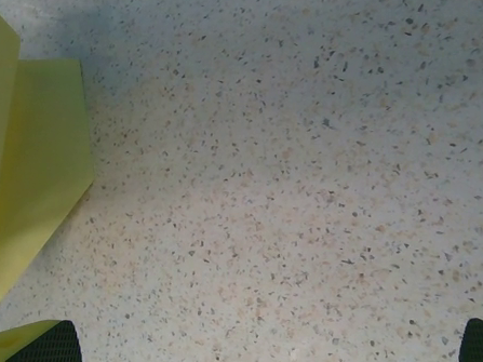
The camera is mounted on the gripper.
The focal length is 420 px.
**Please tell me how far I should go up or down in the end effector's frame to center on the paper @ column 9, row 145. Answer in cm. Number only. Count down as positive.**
2.7

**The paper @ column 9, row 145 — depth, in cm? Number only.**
27.8

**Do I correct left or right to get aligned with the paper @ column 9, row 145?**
left

